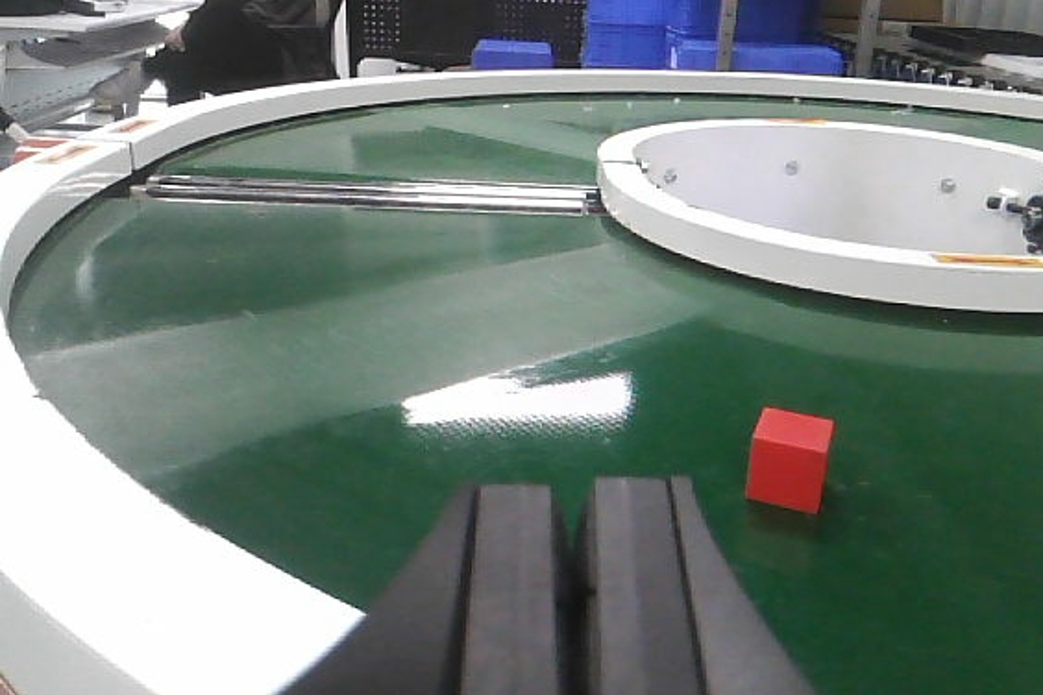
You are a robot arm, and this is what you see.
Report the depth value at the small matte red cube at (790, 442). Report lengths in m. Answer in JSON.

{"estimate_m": 0.434}

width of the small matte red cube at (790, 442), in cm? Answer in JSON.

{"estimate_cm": 3.6}

